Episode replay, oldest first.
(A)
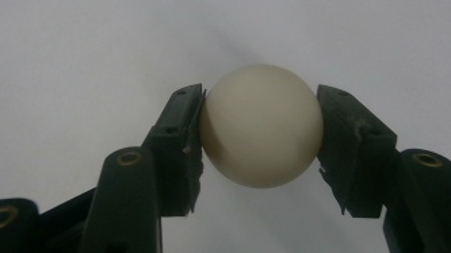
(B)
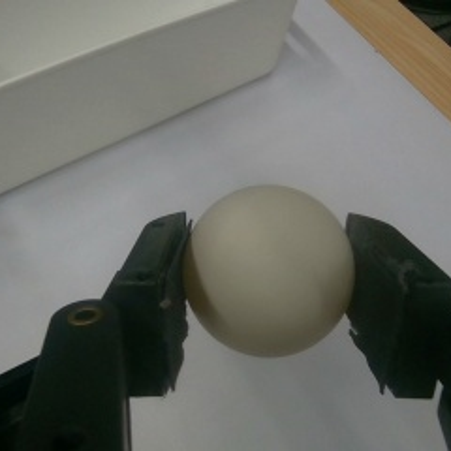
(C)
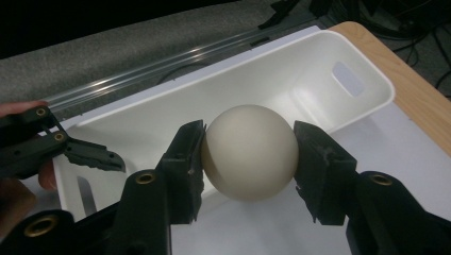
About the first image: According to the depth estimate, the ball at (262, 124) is 0.084 meters from the camera.
